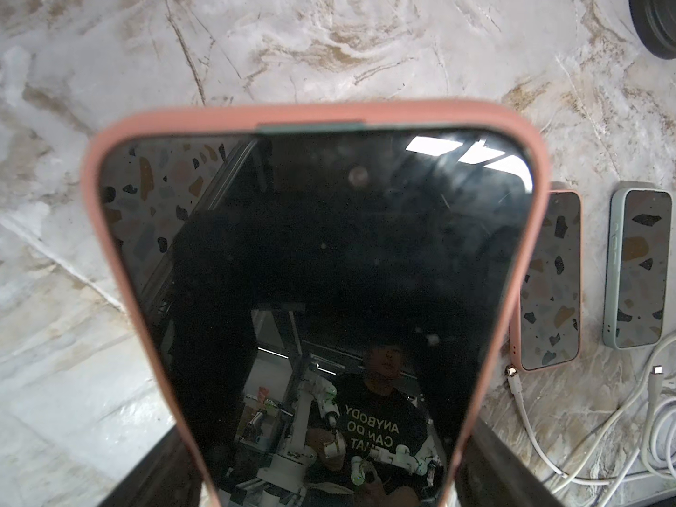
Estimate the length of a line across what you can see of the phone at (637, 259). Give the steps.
Physical size: about 14.9 cm
Edge pixels: (632, 347), (642, 187)
Size in the image = sqrt((642 - 632)^2 + (347 - 187)^2) = 160 px
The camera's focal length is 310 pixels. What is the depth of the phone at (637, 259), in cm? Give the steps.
Depth = focal length * physical size / size in the image = 310 * 14.9 / 160 = 28.9 cm
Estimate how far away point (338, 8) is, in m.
0.221
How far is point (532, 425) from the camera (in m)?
0.296
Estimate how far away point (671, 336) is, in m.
0.344
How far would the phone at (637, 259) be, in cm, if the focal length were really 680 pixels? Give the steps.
Depth = focal length * physical size / size in the image = 680 * 14.9 / 160 = 63.3 cm
